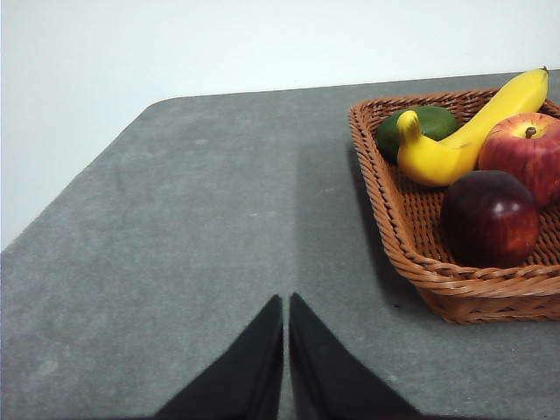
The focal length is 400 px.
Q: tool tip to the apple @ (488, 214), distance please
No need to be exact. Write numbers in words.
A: seven inches
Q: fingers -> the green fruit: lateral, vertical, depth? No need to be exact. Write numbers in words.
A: right: six inches; up: one inch; forward: eleven inches
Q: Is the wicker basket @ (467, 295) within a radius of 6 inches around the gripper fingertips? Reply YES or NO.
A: YES
